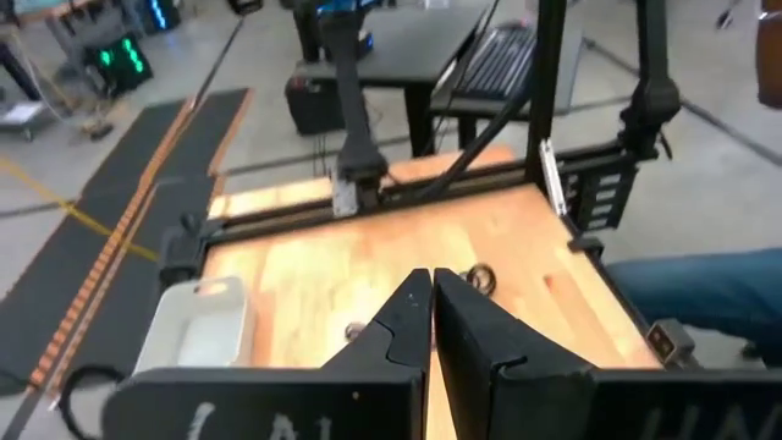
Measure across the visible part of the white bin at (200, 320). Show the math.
Physical size ≈ 14.8 cm
Opposite edges: (150, 327), (250, 320)
Apparent size = √((250 − 150)² + (327 − 320)²) = 100 px
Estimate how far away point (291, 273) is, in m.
0.771
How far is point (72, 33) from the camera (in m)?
3.855
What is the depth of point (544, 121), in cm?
77.5
